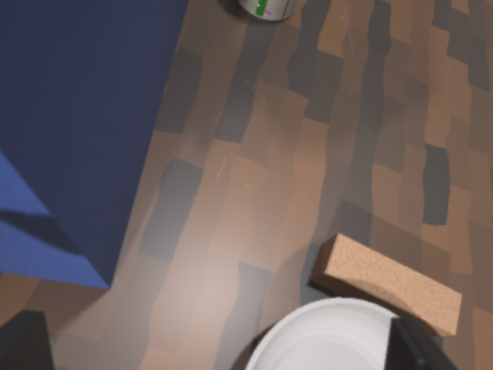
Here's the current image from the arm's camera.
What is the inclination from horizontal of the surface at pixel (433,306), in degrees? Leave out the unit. 0
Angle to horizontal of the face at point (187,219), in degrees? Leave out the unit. 0
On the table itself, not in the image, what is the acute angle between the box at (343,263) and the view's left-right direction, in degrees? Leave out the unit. 24
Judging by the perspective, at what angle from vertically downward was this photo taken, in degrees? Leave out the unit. 27
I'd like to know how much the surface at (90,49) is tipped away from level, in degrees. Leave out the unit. 90
